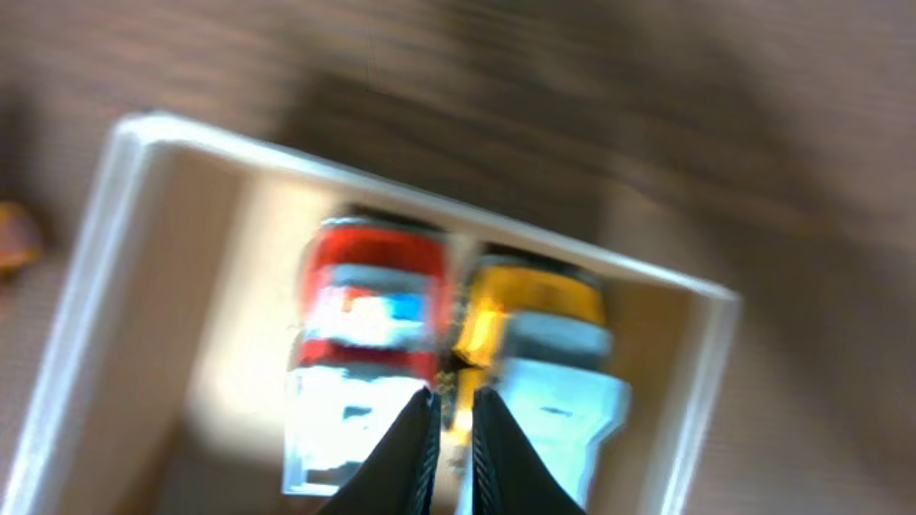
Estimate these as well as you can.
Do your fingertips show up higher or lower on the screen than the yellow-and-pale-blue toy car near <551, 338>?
lower

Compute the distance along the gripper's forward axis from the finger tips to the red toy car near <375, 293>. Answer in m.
roughly 0.069 m

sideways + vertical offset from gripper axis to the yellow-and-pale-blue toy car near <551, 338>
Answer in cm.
right 3.5 cm, down 2.5 cm

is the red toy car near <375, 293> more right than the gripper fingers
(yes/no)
no

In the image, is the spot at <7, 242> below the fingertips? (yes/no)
no

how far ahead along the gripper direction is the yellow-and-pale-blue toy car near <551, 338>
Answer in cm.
roughly 6.7 cm

